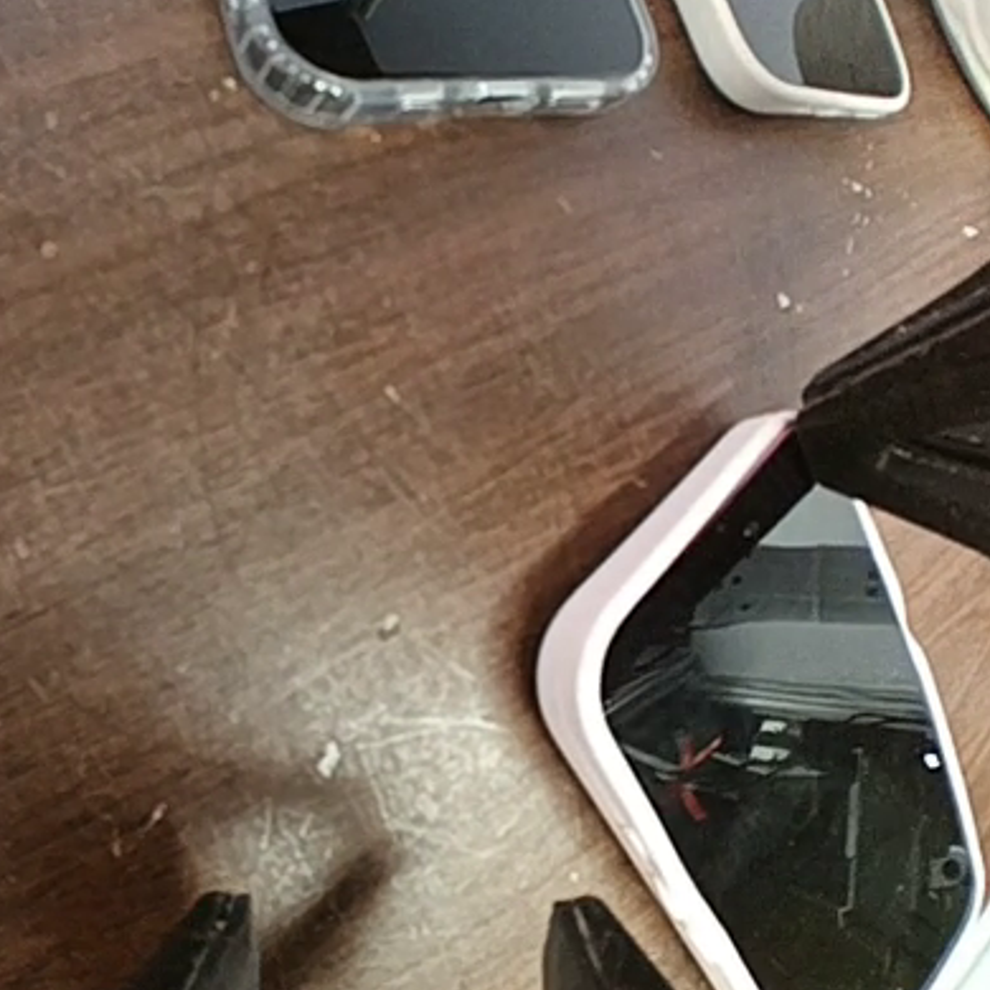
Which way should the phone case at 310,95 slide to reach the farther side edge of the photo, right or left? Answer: Right.
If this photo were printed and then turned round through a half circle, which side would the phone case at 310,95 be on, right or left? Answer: Right.
